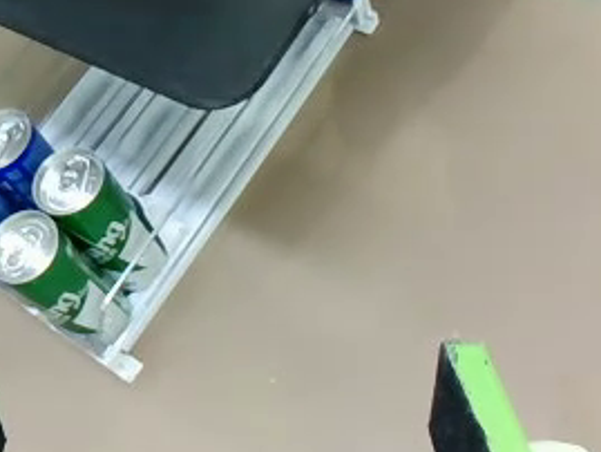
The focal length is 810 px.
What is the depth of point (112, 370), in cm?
58.1
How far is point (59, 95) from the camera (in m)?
0.77
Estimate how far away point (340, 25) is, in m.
0.72
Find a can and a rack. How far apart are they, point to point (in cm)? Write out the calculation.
Can: pixel (36, 260), depth ≈ 49.6 cm
Rack: pixel (184, 159), depth ≈ 67.8 cm
Gap in the image plane ≈ 9.8 cm
Depth gap = 67.8 − 49.6 = 18.2 cm
Straight-line distance = √(gap in the image plane² + depth gap²) = √(9.8² + 18.2²) = 20.7 cm
